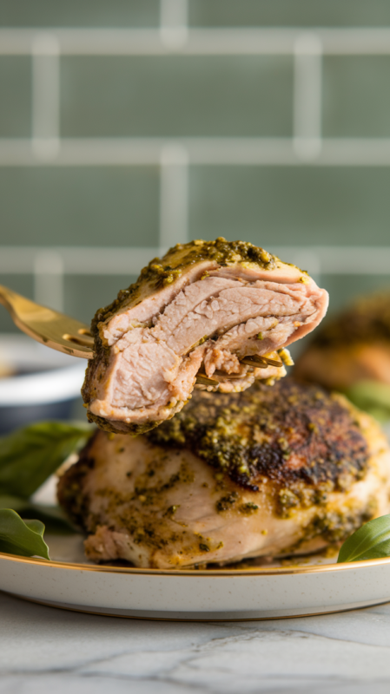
The object referred to as the sliced chicken meat located at <195, 330> is roughly 0.078 metres long.
